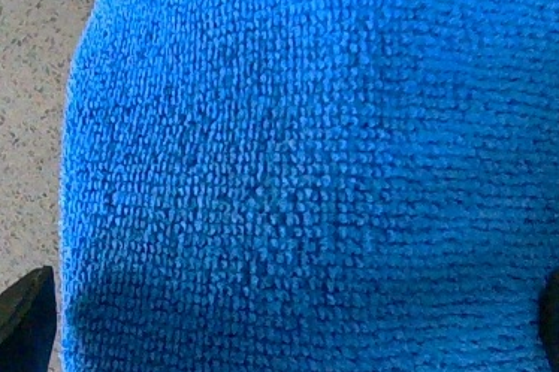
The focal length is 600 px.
For the TCP to aim directly at the towel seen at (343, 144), the required in-plane correction is 0.7 centimetres right and 2.8 centimetres up.
The depth of the towel is 8.9 centimetres.
